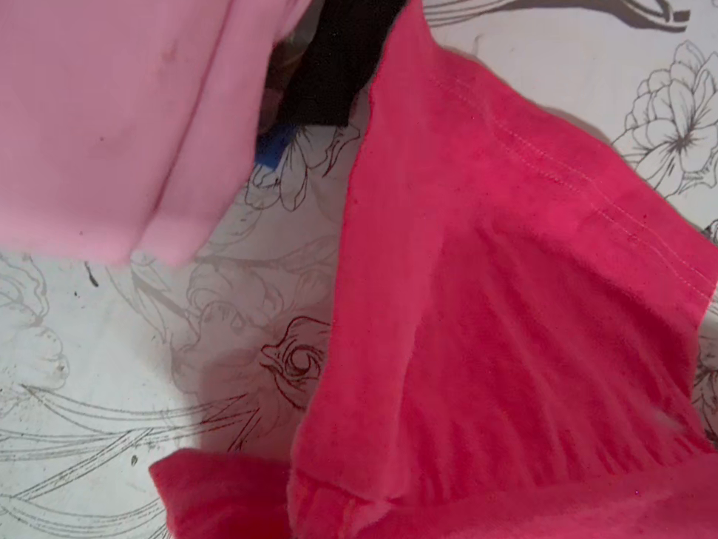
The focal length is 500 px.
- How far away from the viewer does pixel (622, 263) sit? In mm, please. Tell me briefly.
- Looking through the camera, pixel (622, 263) is about 232 mm away.
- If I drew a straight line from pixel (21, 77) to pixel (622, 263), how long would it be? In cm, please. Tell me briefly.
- Pixel (21, 77) and pixel (622, 263) sit about 23.3 cm from each other.
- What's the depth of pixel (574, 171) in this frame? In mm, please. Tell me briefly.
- Pixel (574, 171) lies at roughly 221 mm from the camera.
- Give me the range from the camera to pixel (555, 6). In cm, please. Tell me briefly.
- From the lens, pixel (555, 6) is about 21.9 cm away.
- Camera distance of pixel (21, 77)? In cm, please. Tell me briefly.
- From the lens, pixel (21, 77) is about 11.3 cm away.
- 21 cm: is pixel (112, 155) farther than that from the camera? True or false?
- False.
